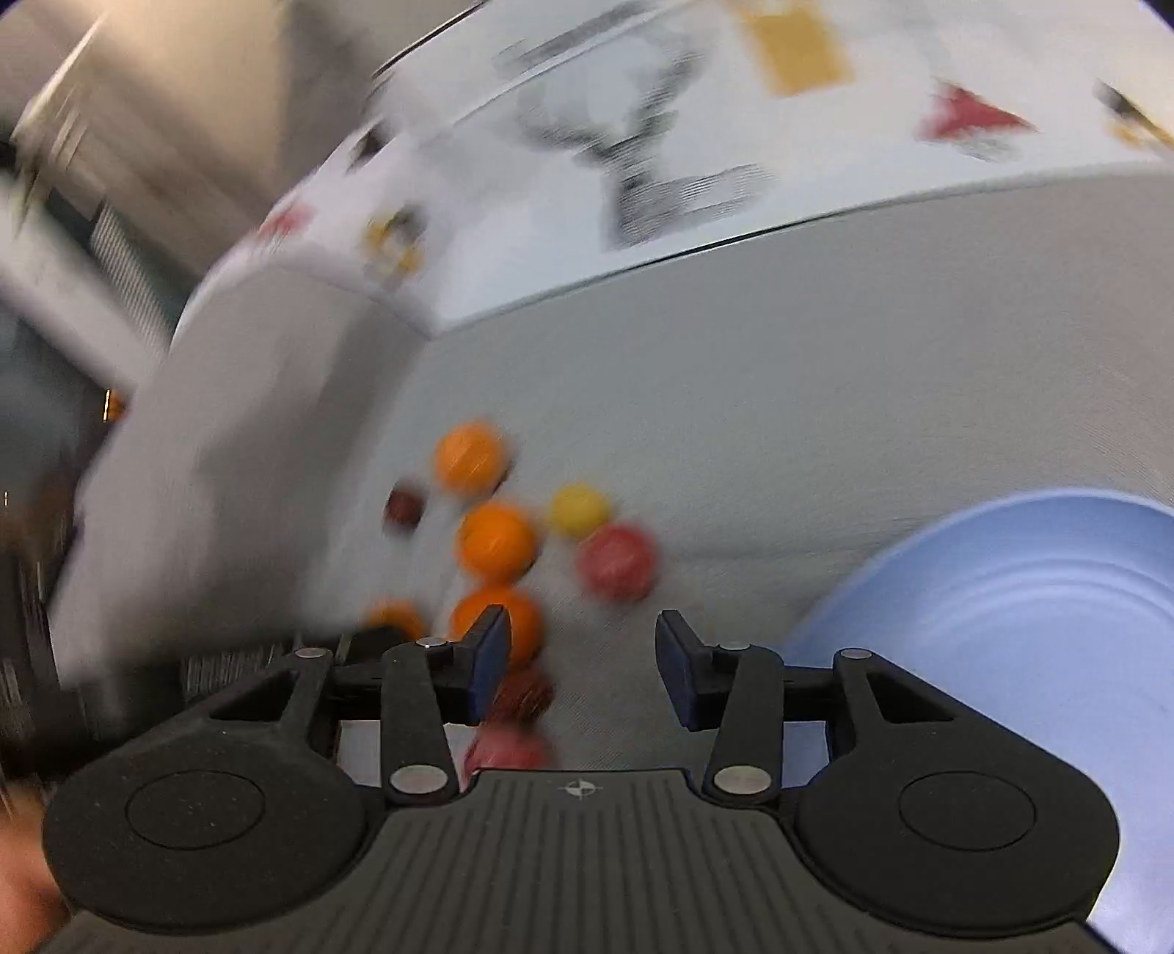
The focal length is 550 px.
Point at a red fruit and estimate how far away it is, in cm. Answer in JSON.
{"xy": [617, 561], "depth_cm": 20.4}
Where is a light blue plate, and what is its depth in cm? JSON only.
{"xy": [1033, 607], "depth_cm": 12.2}
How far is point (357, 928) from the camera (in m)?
0.03
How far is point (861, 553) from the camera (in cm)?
17.3
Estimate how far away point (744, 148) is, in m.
0.32
